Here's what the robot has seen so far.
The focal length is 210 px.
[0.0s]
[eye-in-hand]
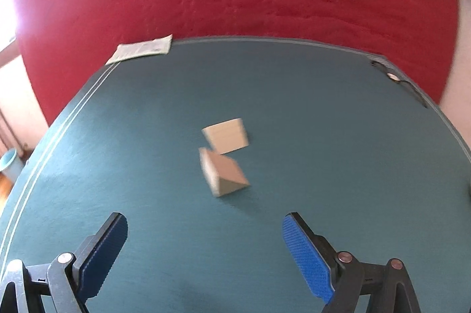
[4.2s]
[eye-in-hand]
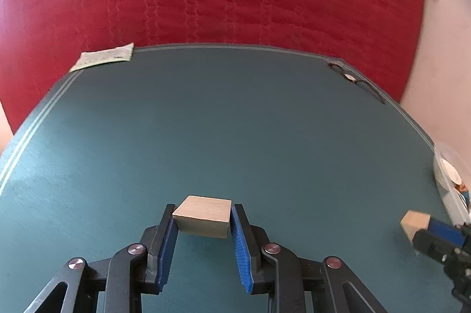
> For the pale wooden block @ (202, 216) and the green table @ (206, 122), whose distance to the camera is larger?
The green table, I'd say.
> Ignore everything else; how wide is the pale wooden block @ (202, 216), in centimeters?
roughly 3.1 cm
